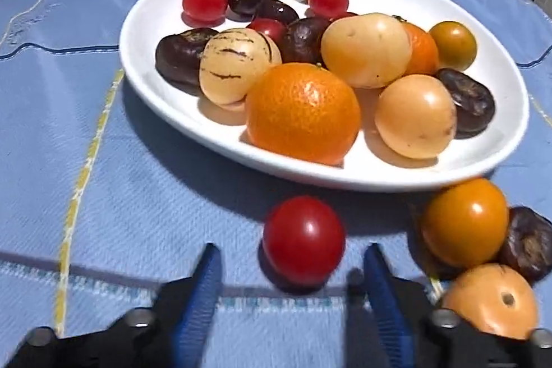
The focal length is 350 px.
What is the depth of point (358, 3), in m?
0.268
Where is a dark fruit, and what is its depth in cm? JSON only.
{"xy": [529, 244], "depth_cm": 12.8}
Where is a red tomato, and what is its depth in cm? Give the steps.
Location: (303, 239)
Edges: (277, 275), (329, 205)
Size in the image = sqrt((329 - 277)^2 + (275 - 205)^2) = 87 px
Physical size: about 3.0 cm
Distance from the camera = focal length * physical size / size in the image = 350 * 3.0 / 87 = 12.1 cm
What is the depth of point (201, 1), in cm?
20.7
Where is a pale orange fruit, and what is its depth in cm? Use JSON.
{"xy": [493, 300], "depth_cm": 10.2}
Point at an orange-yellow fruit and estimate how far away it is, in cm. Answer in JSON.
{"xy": [465, 221], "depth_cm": 11.9}
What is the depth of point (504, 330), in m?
0.094
